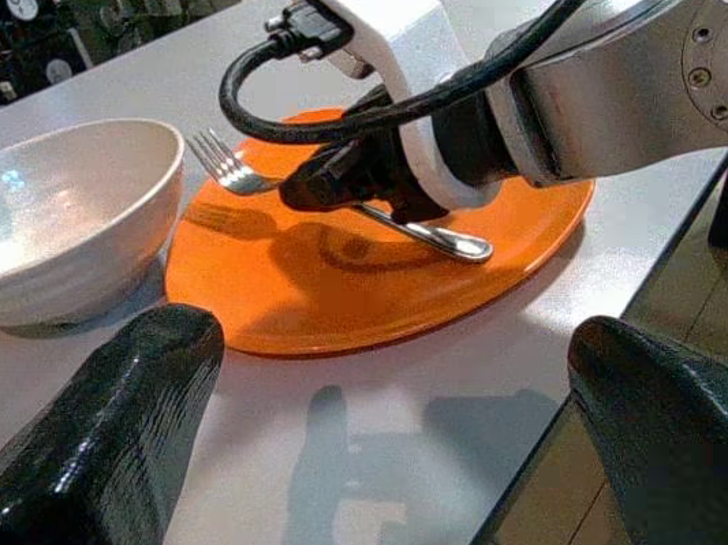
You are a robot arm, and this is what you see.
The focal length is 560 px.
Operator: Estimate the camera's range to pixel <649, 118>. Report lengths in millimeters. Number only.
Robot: 163
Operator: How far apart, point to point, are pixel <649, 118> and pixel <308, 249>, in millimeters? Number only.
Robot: 165
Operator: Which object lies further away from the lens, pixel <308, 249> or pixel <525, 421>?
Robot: pixel <308, 249>
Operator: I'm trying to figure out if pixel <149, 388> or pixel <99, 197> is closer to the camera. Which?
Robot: pixel <149, 388>
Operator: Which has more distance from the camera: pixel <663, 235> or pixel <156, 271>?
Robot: pixel <156, 271>
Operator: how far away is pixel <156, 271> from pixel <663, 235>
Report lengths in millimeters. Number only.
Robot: 246
